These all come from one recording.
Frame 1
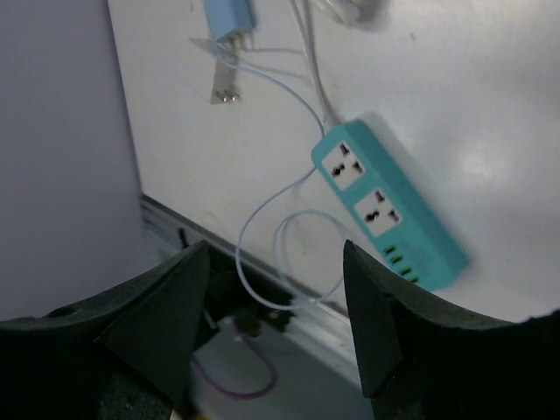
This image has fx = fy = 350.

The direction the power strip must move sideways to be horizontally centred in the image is left.
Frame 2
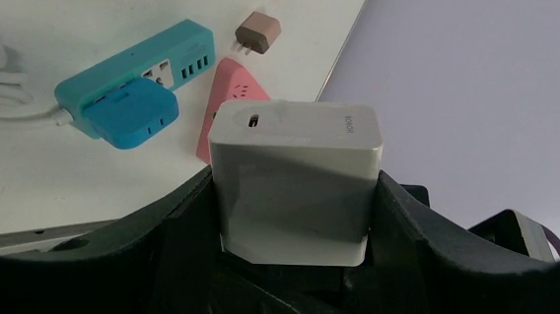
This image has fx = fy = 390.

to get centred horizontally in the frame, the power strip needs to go right.
